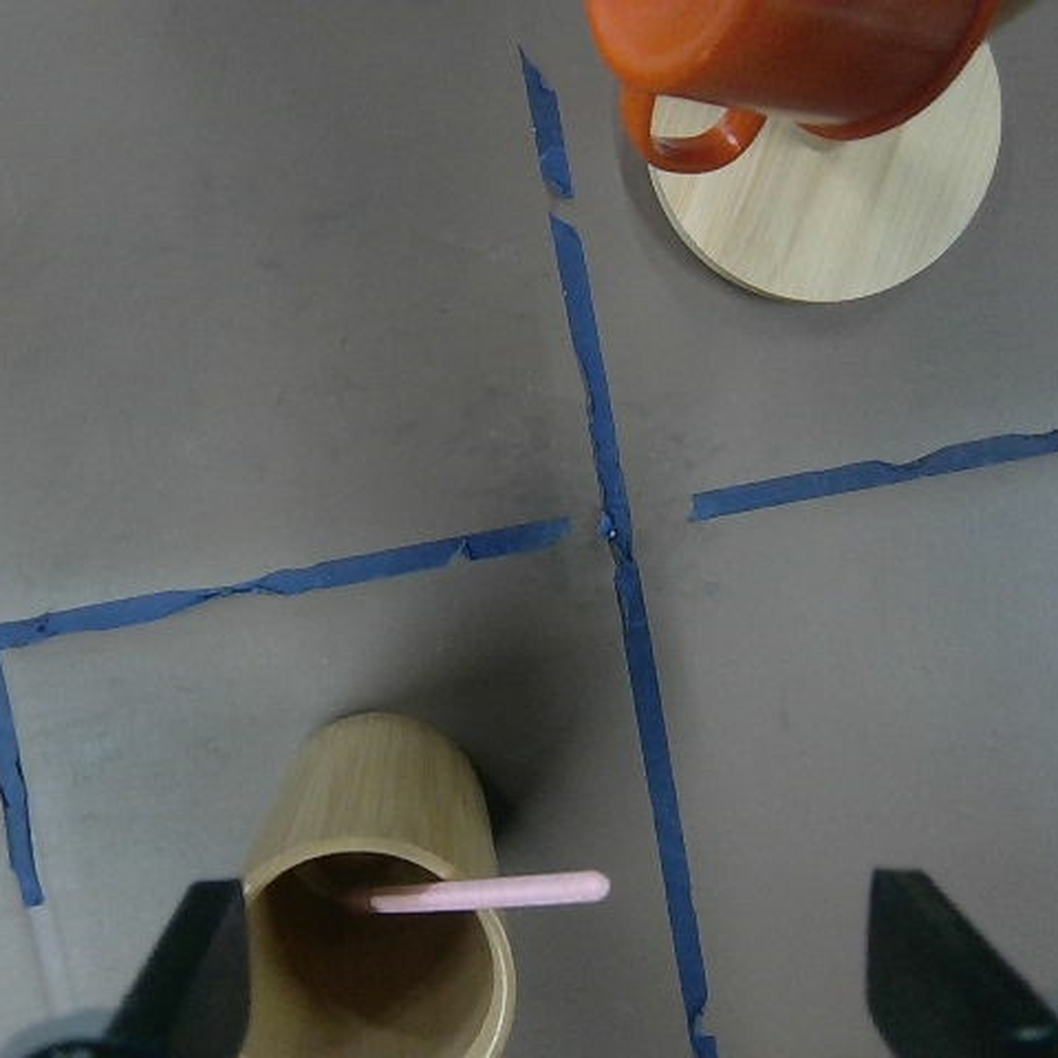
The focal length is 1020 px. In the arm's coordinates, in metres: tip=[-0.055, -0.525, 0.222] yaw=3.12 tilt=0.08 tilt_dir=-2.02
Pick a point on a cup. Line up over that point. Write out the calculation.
Cup: pixel (847, 67)
Going straight down, the gripper lands at: (492, 674)
Offset right in the picture ~ 0.076 m
Offset up in the picture ~ 0.161 m
Picture right, in the arm's axes = (cos(yaw), sin(yaw)) = (cos(3.12), sin(3.12)) = (-1.000, 0.022)
Picture up, in the arm's axes = (-sin(yaw), cos(yaw)) = (-0.022, -1.000)
Move = offset right * picture right + offset up * picture up = 0.076 * (-1.000, 0.022) + 0.161 * (-0.022, -1.000) = (-0.080, -0.159) m
Target = tip + move = (-0.055, -0.525) + (-0.080, -0.159) = (-0.135, -0.684) m
Length of the move = sqrt((-0.080)**2 + (-0.159)**2) = 0.178 m
Already lined up (within 0.02 m)? 0.178 >= 0.02, so no
